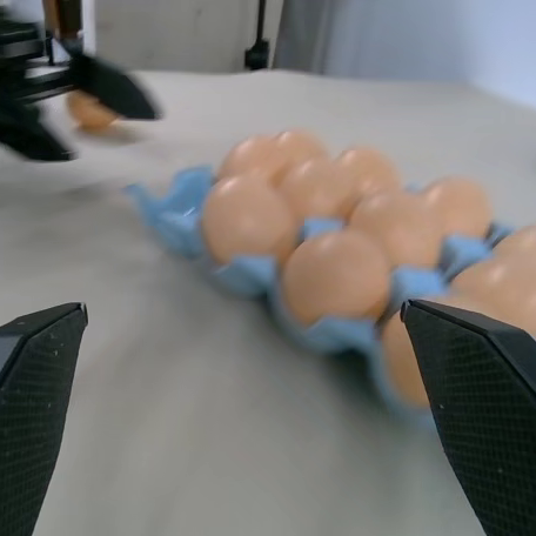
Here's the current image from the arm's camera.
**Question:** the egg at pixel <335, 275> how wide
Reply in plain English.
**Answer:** Looks like 40 millimeters.

